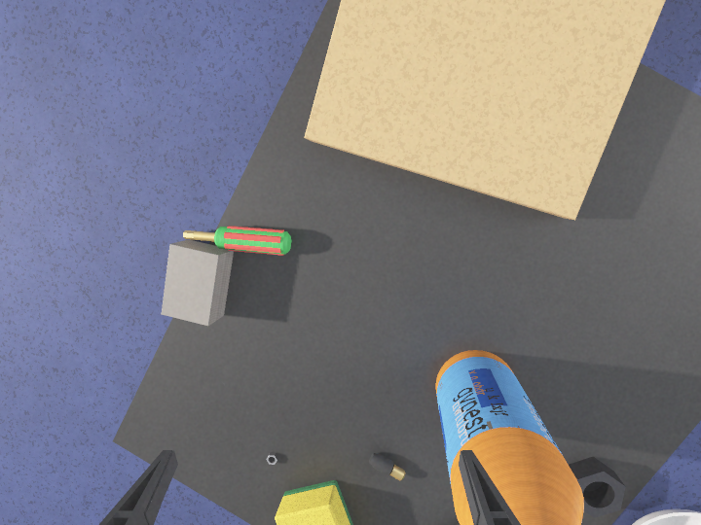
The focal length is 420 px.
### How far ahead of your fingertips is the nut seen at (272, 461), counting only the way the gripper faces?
About 20 cm

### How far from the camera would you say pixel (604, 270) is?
About 34 cm

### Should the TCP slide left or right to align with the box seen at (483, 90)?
Right

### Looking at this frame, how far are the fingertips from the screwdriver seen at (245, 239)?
About 26 cm

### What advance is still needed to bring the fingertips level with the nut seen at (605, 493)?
About 16 cm

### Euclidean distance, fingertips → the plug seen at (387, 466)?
About 30 cm

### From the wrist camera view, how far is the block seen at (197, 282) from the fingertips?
About 27 cm

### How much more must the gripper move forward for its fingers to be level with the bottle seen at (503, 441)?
About 9 cm

